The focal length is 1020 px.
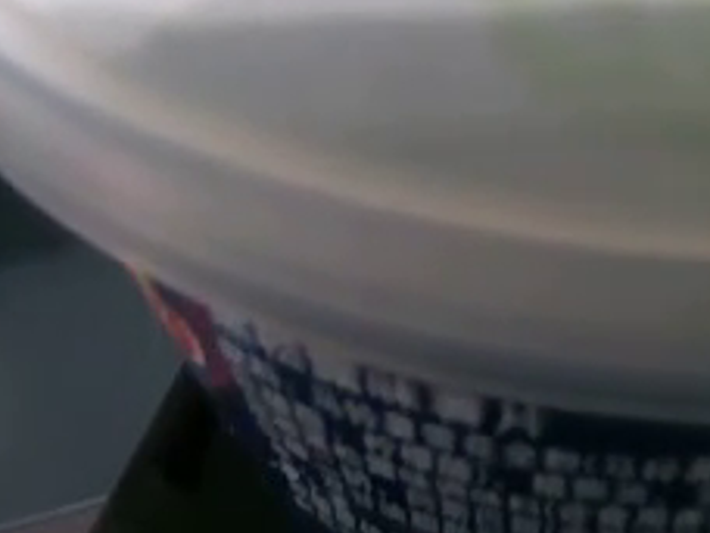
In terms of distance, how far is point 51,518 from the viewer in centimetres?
32.5

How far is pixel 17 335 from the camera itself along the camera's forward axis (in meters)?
0.383

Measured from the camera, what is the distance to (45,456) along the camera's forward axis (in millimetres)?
343

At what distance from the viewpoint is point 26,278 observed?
40.4 centimetres
